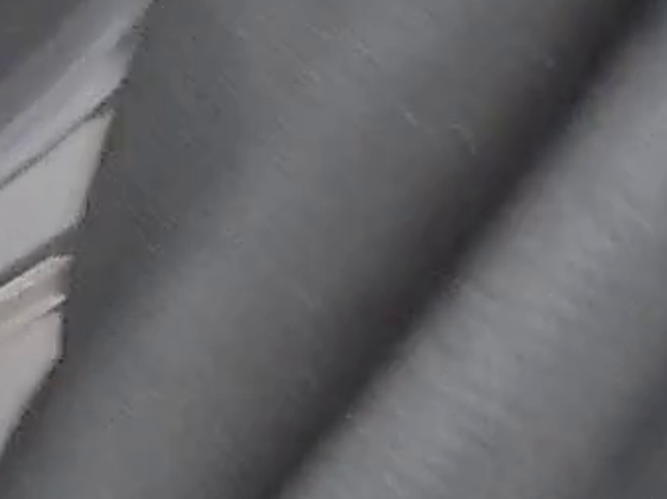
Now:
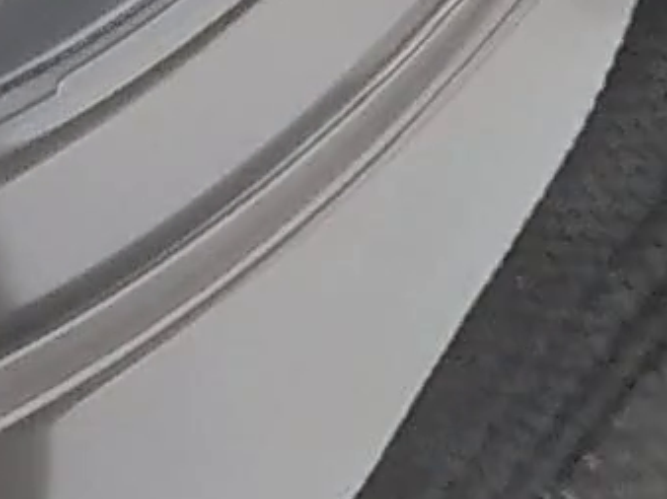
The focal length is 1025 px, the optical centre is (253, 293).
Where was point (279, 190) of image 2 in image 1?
[2, 306]
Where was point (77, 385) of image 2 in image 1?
out of view
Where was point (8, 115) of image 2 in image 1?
out of view
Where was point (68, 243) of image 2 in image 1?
out of view
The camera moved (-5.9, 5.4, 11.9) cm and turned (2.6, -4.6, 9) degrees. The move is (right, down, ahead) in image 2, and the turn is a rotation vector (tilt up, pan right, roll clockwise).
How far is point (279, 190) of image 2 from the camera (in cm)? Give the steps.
In image 1: (2, 306)
Lens distortion: small
Corrected for the turn = (2, 306) rotated by (-2.6, 4.6, -9) degrees = (96, 384)
Parallax in y = 384 - 190 = 194 px
Pixels from centre = 384 - 293 = 91 px
Depth = (focal length * move down - pixels from centre * move ahead) / parallax = (1025 * 5.4 - 91 * 11.9) / 194 = (5535 - 1082.9) / 194 = 4452.1 / 194 = 22.9 cm
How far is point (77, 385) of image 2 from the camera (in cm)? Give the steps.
In image 1: out of view, so can't triangulate
Depth by eye ~ 22.0 cm
